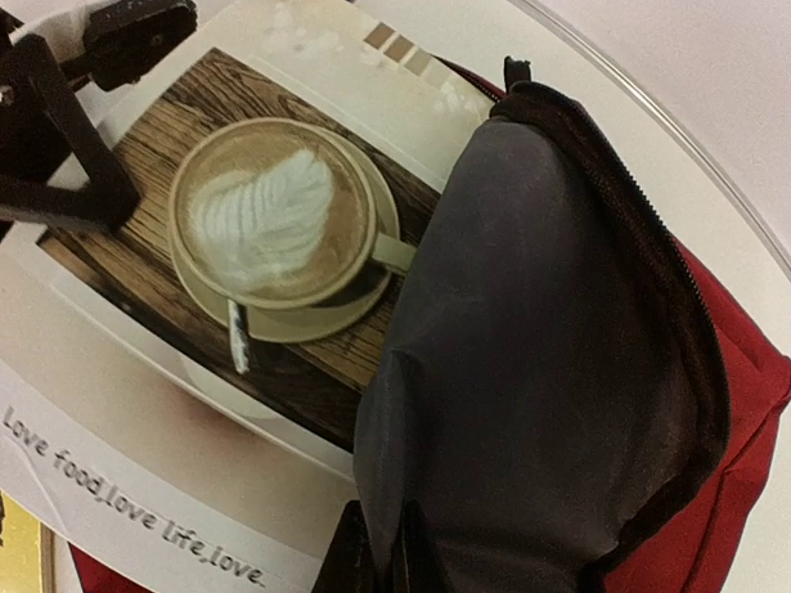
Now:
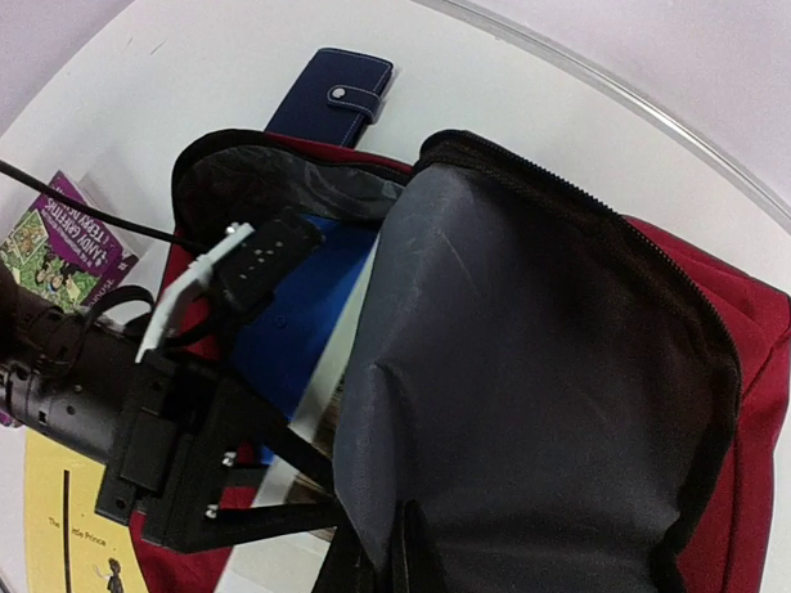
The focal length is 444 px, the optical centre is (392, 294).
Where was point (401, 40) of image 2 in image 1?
out of view
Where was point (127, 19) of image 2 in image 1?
out of view
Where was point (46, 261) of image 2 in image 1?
out of view
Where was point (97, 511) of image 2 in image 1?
moved
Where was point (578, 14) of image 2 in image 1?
out of view
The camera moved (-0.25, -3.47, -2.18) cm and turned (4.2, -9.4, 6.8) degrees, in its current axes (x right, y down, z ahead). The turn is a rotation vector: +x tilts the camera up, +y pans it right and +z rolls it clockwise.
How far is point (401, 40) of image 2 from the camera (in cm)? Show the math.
Same point in image 1: out of view, so can't triangulate
Depth ≈ 36.7 cm
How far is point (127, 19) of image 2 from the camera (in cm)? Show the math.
Same point in image 1: out of view, so can't triangulate
Depth ≈ 43.6 cm
